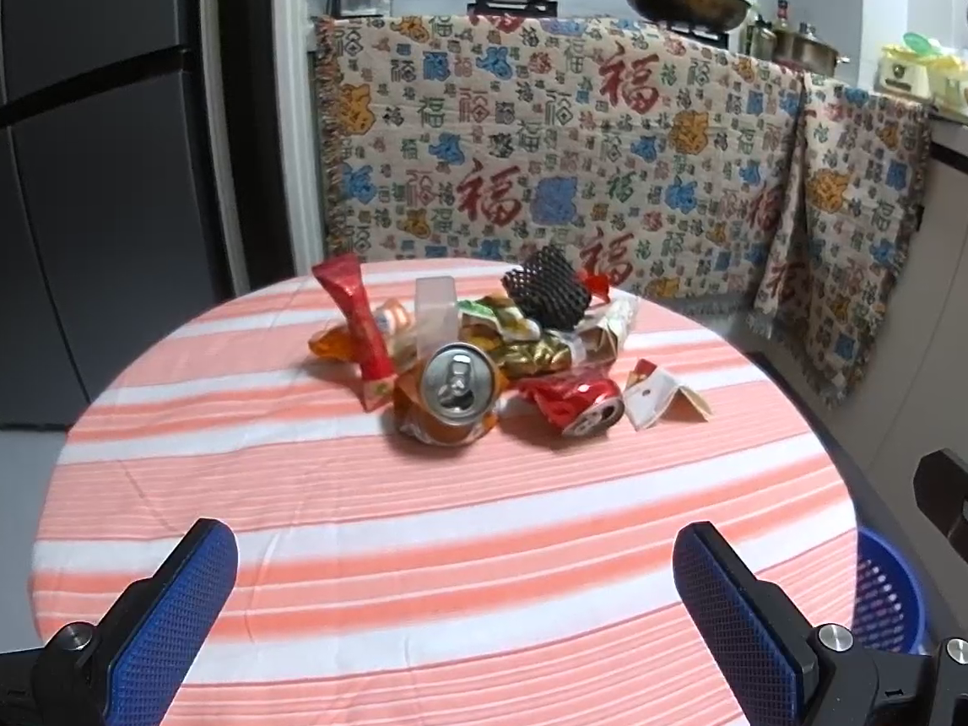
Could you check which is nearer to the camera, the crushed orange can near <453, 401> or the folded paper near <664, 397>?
the crushed orange can
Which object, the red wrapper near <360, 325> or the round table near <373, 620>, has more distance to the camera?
the red wrapper
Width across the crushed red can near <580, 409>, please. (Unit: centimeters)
approx. 6.2 centimeters
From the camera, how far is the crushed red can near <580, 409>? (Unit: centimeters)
approx. 36.1 centimeters
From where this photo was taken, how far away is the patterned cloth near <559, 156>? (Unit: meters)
approx. 0.854 meters
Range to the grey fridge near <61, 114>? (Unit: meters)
approx. 0.640 meters
